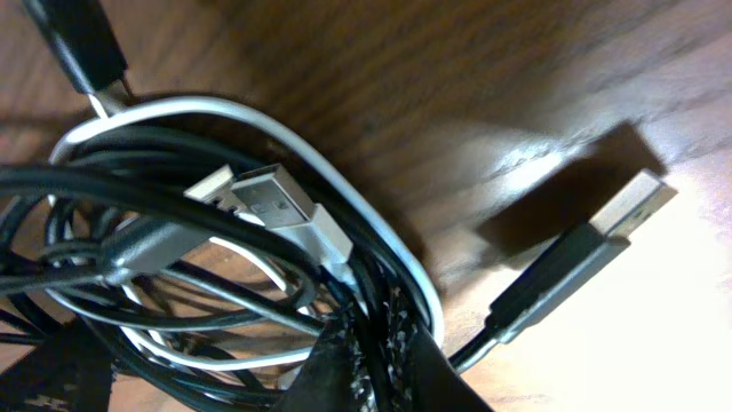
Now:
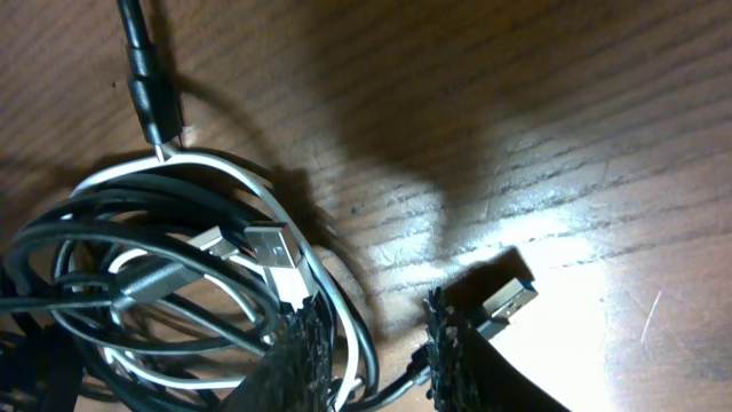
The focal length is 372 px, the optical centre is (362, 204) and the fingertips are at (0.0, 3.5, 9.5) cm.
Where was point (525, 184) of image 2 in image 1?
[620, 32]
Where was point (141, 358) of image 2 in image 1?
[166, 337]
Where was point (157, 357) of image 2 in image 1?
[181, 334]
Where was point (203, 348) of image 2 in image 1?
[230, 323]
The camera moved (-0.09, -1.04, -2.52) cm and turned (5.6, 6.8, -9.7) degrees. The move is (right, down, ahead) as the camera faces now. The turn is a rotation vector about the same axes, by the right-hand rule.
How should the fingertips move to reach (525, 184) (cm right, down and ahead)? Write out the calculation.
In image 1: (620, 32)
Lens distortion: small
Without the rotation = (620, 32) rotated by (-5.6, -6.8, 9.7) degrees = (572, 122)
Shift in y = 122 − 184 = -62 px
Pixels from centre = 122 − 204 = -82 px
Depth = (focal length × move down − pixels from centre × move ahead) ÷ shift = (372 × (-1.04) − (-82) × (-2.52)) ÷ (-62) = (-386.88 − 206.64) ÷ (-62) = -593.52 ÷ (-62) = 9.6 cm
Right of the camera = (x − centre x) × depth ÷ focal length = (525 − 362) × 9.6 ÷ 372 = 4.2 cm
Down from the camera = (y − centre y) × depth ÷ focal length = (184 − 204) × 9.6 ÷ 372 = -0.5 cm
Offset = (right, down, depth) − fingertips = (4.2, -0.5, 9.6) − (0.0, 3.5, 9.5) = (4.2, -4.0, 0.1) cm
Would the fingertips close on that exact spot? no
